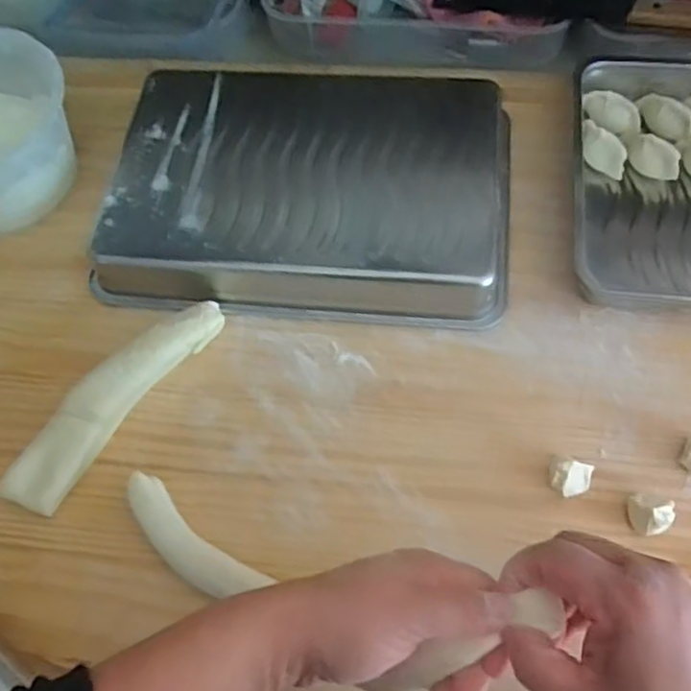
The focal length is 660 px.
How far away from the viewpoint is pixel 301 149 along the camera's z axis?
0.53 m

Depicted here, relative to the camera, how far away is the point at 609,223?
0.77 m

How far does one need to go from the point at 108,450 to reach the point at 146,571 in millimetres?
93

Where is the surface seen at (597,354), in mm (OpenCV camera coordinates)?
(181, 7, 475)

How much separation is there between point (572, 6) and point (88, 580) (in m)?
0.65

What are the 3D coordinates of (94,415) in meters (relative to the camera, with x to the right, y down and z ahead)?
(-0.169, 0.047, 0.446)

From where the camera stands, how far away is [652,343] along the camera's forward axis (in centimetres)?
47.8

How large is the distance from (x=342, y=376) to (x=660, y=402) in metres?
0.22

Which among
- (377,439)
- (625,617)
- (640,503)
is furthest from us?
(377,439)

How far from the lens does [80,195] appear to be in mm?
590

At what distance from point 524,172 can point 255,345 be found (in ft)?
0.87

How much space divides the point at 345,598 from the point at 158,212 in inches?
13.24

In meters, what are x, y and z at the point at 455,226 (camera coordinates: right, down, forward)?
(0.081, -0.088, 0.487)

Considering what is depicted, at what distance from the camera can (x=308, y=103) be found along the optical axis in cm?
56.0

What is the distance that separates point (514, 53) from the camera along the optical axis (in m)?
0.64

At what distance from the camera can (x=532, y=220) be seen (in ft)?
1.74

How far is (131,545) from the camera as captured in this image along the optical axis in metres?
0.43

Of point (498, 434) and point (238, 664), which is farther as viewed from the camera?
point (498, 434)

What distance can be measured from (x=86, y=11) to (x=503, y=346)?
22.12 inches

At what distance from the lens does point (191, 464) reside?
45.7 cm

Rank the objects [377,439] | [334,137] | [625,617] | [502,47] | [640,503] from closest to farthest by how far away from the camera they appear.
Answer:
[625,617]
[640,503]
[377,439]
[334,137]
[502,47]

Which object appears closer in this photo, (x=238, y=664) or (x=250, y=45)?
(x=238, y=664)

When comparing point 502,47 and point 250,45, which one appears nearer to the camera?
point 502,47
